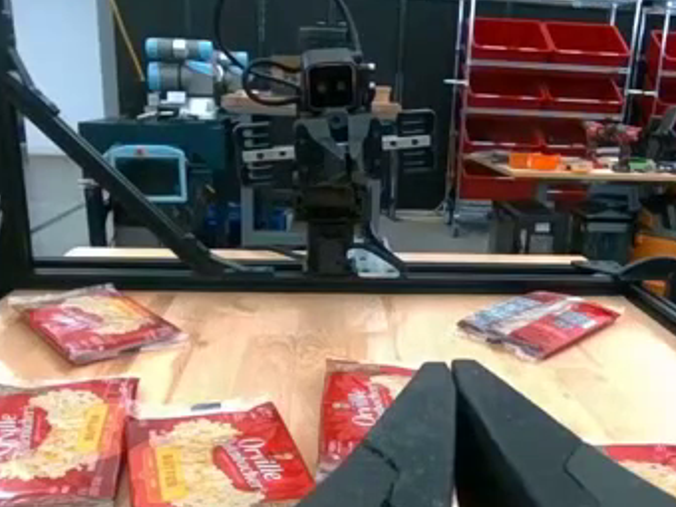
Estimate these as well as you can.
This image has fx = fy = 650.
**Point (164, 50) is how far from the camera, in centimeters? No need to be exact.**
~270 cm.

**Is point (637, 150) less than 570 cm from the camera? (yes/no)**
Yes.

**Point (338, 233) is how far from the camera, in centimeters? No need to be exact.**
~76 cm.

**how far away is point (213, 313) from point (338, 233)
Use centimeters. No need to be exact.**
~17 cm.

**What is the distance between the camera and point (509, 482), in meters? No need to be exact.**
~0.07 m.

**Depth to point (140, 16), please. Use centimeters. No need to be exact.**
~465 cm.

